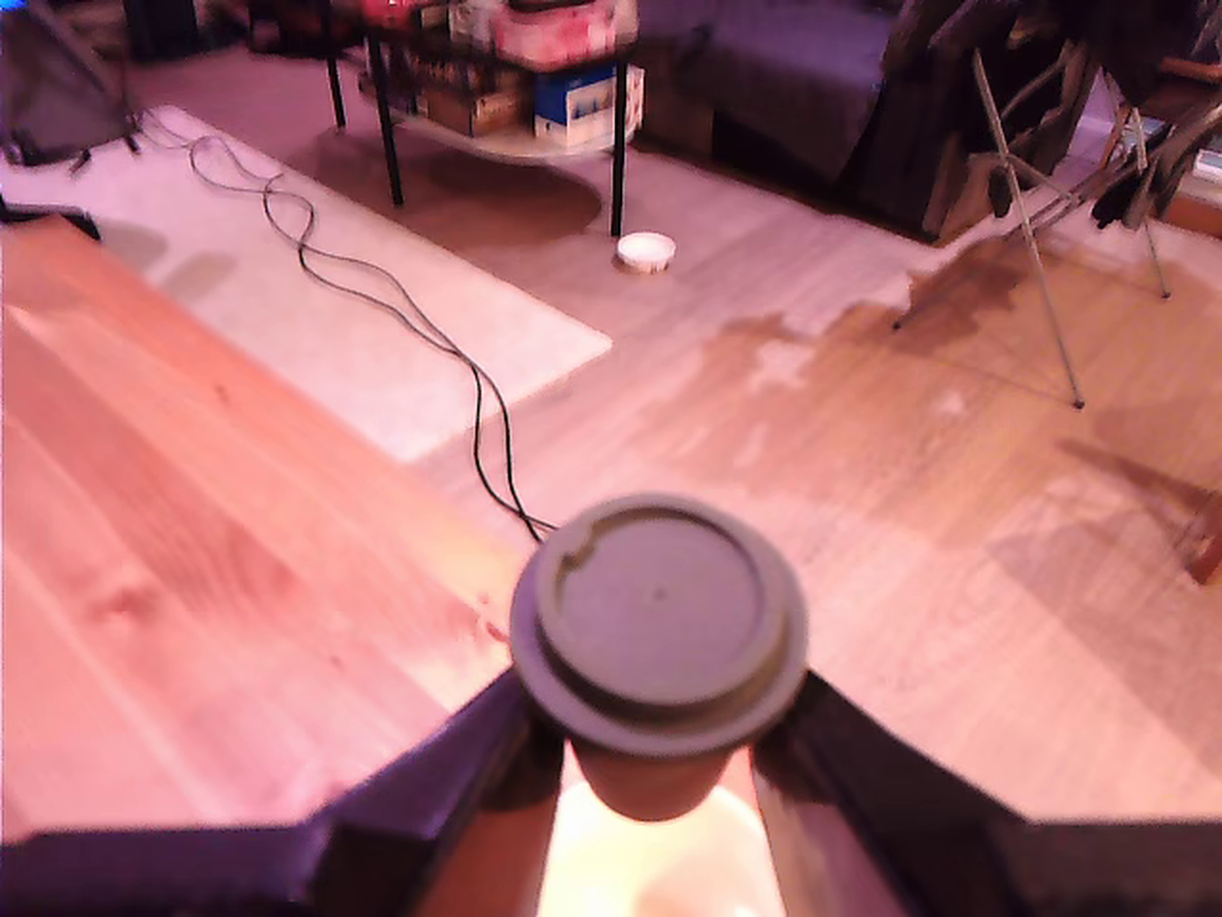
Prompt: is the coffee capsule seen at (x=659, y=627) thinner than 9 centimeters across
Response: yes

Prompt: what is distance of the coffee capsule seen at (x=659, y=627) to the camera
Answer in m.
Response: I'd estimate 0.098 meters.

